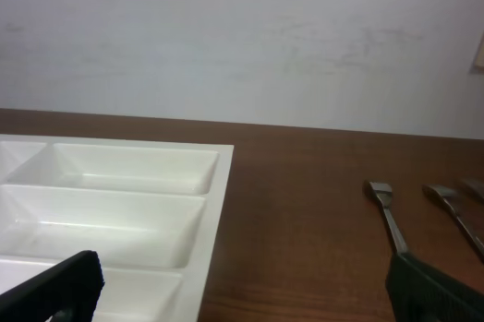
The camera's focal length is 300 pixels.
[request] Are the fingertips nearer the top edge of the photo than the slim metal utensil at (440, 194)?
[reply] No.
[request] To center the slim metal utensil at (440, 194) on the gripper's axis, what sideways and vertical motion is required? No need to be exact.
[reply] 268 mm right; 143 mm down.
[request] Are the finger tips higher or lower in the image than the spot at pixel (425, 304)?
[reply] Higher.
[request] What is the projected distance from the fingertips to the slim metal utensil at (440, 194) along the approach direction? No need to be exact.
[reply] Approximately 277 mm.
